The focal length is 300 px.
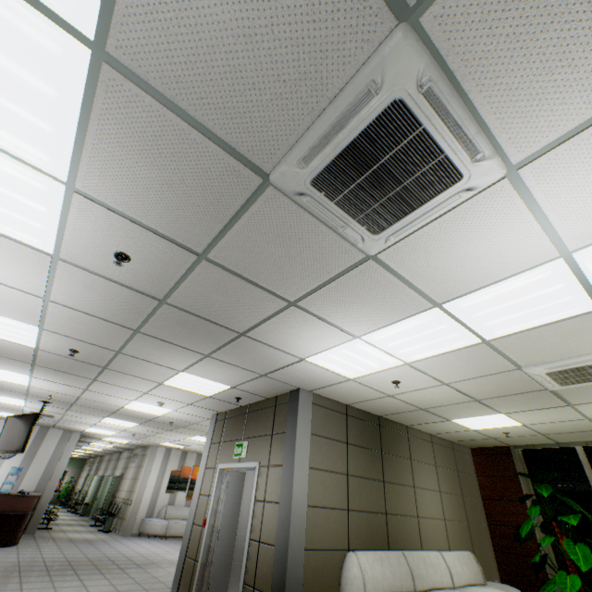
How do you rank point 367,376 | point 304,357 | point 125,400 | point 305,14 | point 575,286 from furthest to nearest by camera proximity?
point 125,400 > point 367,376 > point 304,357 > point 575,286 > point 305,14

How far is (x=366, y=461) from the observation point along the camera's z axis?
5547 millimetres

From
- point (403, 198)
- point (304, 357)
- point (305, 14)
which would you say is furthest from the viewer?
point (304, 357)

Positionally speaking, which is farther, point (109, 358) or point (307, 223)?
point (109, 358)

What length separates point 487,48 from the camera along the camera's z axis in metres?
1.28

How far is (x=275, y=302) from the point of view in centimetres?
304

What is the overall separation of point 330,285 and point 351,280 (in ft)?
0.66

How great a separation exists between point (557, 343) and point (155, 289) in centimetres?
435

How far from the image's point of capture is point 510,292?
260 cm

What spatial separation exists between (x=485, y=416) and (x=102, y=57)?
7.17m

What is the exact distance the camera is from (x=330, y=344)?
372 centimetres

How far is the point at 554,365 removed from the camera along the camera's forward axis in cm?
360

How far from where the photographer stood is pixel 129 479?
14258 millimetres

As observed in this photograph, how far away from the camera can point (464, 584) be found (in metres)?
5.51

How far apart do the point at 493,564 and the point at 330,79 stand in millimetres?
9953

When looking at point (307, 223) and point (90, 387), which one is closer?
point (307, 223)

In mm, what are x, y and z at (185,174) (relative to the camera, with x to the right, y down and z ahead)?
(-711, -783, 1904)

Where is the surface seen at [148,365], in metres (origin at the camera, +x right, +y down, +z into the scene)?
(-2.45, 1.16, 4.92)

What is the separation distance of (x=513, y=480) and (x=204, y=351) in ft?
26.8

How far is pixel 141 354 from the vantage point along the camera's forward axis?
14.9 ft

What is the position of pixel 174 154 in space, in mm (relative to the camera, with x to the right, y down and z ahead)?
(-740, -858, 1801)

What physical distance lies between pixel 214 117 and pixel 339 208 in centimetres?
90

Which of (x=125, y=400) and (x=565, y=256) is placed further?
(x=125, y=400)
